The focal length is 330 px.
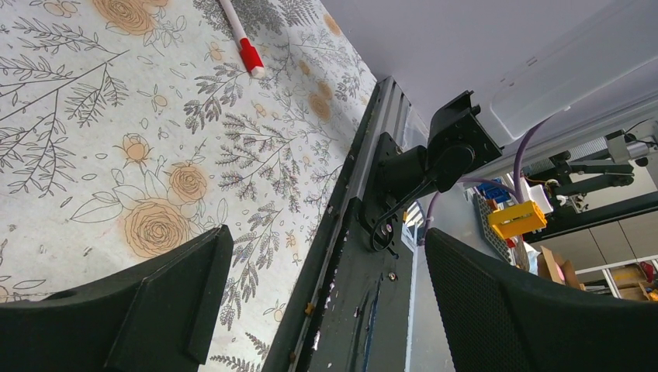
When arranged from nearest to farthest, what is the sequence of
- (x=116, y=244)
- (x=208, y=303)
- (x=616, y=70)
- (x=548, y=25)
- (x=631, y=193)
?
(x=208, y=303)
(x=116, y=244)
(x=616, y=70)
(x=548, y=25)
(x=631, y=193)

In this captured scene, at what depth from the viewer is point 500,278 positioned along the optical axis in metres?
0.085

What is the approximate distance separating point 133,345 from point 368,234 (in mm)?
313

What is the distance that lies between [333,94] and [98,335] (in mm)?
425

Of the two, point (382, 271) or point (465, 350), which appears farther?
point (382, 271)

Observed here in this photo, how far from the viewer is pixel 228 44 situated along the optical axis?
0.324 m

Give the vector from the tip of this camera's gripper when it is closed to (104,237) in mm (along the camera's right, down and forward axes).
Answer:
(-121, 7, 30)

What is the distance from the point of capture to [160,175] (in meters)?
0.218

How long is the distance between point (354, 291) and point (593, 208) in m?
5.207

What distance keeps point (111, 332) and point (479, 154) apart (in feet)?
1.198

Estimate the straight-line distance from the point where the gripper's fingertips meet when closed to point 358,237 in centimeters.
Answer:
21.4

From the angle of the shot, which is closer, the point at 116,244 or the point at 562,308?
the point at 562,308

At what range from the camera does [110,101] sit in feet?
0.693

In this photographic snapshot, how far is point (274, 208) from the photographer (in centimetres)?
28.5

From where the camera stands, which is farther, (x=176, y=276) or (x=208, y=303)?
(x=208, y=303)

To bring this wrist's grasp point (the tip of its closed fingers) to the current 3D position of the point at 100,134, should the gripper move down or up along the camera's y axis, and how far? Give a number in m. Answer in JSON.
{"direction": "up", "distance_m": 0.052}

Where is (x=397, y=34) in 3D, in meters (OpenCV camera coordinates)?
(0.127, -0.295, 0.631)

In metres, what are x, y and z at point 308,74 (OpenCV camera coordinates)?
(-0.028, -0.147, 0.424)

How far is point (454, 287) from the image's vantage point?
112 millimetres

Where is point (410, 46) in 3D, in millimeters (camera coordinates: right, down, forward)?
(154, -276, 637)

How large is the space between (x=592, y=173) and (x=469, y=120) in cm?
112.1

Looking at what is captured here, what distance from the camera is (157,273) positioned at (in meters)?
0.089

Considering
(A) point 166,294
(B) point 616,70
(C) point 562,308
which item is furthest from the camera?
(B) point 616,70

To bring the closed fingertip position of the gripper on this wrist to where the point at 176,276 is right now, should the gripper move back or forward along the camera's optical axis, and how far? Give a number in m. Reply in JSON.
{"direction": "back", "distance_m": 0.054}

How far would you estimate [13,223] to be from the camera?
0.154m

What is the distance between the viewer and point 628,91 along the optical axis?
59.5 cm

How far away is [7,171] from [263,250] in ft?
0.506
